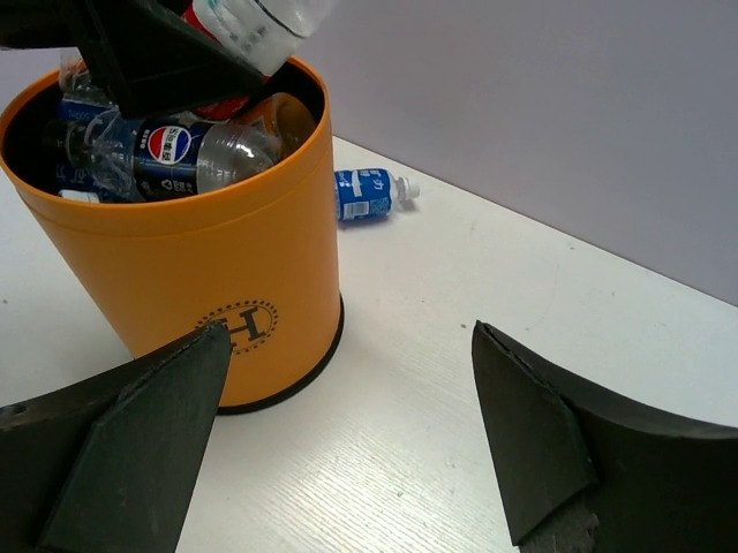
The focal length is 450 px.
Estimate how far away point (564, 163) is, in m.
0.555
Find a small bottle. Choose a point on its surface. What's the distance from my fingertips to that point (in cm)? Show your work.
Where the fingertips would meet: at (350, 333), depth ≈ 14.9 cm
Small bottle: at (371, 192), depth ≈ 57.9 cm
Forward = object depth - fingertip depth = 57.9 - 14.9 = 43.0 cm
Right of the fingertips ≈ 1.0 cm
Down from the fingertips ≈ -13.2 cm
Distance = sqrt(forward^2 + right^2 + down^2) = sqrt(43.0^2 + 1.0^2 + (-13.2)^2) = 45.0 cm
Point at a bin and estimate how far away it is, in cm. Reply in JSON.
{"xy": [196, 265], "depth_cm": 27.5}
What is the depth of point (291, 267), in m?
0.323
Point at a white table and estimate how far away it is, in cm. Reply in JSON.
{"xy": [461, 300], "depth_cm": 54.0}
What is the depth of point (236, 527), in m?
0.378
